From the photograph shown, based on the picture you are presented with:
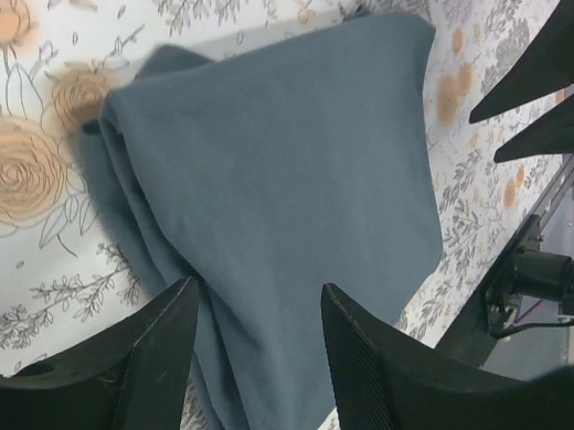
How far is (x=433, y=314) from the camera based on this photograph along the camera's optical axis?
0.449 m

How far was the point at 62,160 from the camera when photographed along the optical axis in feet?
0.568

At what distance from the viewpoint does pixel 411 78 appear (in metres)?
0.319

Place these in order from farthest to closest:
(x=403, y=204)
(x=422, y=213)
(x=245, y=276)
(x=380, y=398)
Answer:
(x=422, y=213)
(x=403, y=204)
(x=245, y=276)
(x=380, y=398)

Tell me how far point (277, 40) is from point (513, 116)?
0.406m

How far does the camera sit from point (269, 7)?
0.804 ft

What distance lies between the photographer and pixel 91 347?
0.272ft

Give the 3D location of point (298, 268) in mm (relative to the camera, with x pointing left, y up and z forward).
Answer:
(-6, -30, 239)

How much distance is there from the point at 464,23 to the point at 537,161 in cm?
30.5

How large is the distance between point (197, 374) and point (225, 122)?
0.130m

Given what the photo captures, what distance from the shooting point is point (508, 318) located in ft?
1.913

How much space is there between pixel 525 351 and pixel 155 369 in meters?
0.797

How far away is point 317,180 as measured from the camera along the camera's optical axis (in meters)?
0.244

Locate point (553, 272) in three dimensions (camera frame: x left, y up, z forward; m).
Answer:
(-0.333, -0.073, 0.556)

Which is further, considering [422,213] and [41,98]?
[422,213]

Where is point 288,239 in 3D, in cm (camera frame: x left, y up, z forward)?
(-0.1, -1.3, 23.2)

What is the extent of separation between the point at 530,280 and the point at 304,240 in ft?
1.496

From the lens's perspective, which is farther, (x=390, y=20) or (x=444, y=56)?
(x=444, y=56)

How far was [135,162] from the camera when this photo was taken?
167mm

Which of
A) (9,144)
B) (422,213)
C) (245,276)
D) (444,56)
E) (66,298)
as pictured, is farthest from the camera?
(444,56)

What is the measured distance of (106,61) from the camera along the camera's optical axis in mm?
183

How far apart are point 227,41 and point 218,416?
0.644ft

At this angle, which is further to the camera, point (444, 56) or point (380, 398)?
point (444, 56)
